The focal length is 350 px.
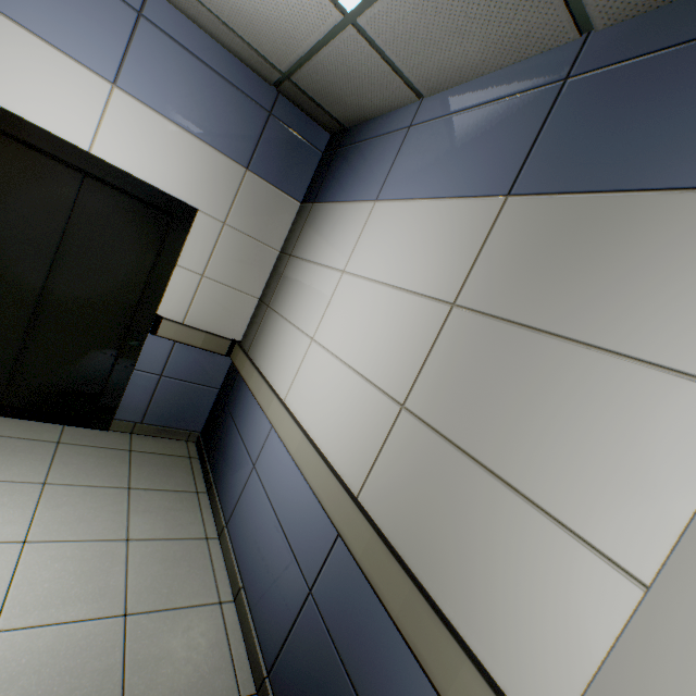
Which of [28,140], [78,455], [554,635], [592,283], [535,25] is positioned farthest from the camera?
[78,455]

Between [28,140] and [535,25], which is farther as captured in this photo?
[28,140]

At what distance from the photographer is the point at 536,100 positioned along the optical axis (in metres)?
1.49

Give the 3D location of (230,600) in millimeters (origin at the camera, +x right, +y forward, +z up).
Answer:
(-716, 2111, -1534)

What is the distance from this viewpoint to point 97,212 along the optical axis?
8.86ft

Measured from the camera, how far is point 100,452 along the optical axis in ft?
9.23

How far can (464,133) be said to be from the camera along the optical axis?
1.79 meters

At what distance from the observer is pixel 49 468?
244 centimetres

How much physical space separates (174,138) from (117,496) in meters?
2.70

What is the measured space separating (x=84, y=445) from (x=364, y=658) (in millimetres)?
2678

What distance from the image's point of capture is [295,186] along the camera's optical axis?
10.7 feet

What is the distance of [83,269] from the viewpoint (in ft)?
9.09

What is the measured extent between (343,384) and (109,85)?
2652 millimetres

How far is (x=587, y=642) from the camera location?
0.86 metres

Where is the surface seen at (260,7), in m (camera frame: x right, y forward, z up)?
(-0.52, 2.07, 2.03)

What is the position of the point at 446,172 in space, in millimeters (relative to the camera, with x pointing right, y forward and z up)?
(513, 1812, 915)

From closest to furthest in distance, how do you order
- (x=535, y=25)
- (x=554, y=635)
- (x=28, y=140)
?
(x=554, y=635) < (x=535, y=25) < (x=28, y=140)

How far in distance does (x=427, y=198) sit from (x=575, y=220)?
2.73 feet

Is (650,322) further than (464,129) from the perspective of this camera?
No

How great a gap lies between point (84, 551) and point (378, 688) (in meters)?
1.79

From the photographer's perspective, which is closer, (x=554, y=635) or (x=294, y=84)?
(x=554, y=635)

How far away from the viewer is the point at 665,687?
731 mm

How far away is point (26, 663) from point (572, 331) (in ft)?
8.17
